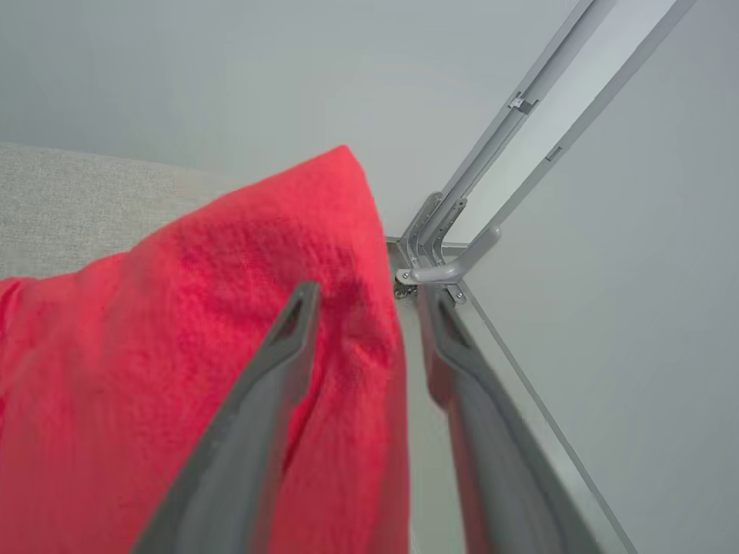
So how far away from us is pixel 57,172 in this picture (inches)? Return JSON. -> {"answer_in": 11.6}
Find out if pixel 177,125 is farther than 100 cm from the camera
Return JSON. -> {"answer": false}
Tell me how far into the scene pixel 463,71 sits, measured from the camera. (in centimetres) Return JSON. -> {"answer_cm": 73.7}
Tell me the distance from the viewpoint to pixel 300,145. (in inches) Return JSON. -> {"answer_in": 27.5}
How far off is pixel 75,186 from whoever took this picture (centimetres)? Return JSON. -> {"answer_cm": 29.2}
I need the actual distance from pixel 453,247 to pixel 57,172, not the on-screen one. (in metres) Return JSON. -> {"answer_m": 0.920}
